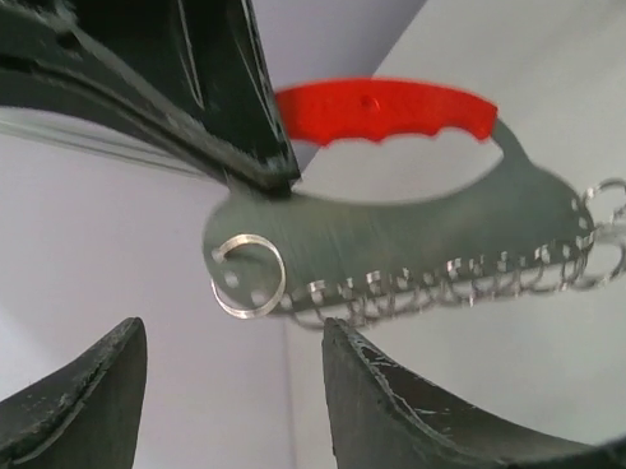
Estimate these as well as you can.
Query: Could you estimate how far the spot at pixel (180, 241) is from the camera, in cm? A rough figure will do. Reply in plain English.
Result: About 100 cm from the camera.
Query: The spot at pixel (163, 464) is how far from the camera, in cm? A rough figure will do. Reply in plain English.
Result: It's roughly 76 cm from the lens.
Query: depth of the spot at pixel (348, 170)
I need it in cm. A rough figure will do. Reply in plain English.
Result: It's roughly 91 cm from the lens.
Query: Find the depth of the spot at pixel (533, 252). I need it in cm. A rough figure will do. Reply in plain English.
Result: It's roughly 20 cm from the lens.
Query: Which one is farther, camera-wise: the spot at pixel (372, 139) or the spot at pixel (230, 394)? Reply in plain English.
Result: the spot at pixel (230, 394)
Query: Depth reading at the spot at pixel (240, 88), in cm? A rough figure will do. Reply in plain English.
Result: 19 cm.
